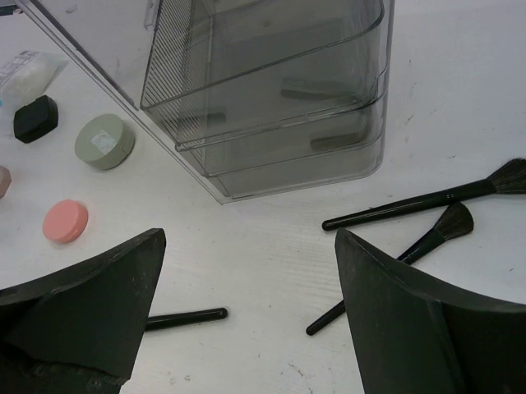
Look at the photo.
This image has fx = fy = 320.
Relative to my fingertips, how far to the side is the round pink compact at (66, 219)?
Left 240 mm.

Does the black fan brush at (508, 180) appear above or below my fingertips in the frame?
Above.

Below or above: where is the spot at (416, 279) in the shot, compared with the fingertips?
Below.

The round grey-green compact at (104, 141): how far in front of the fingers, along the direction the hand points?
Roughly 242 mm.

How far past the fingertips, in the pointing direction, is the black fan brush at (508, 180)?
Roughly 109 mm.

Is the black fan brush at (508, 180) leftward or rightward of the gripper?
Right.

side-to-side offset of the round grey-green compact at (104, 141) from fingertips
Left 203 mm.

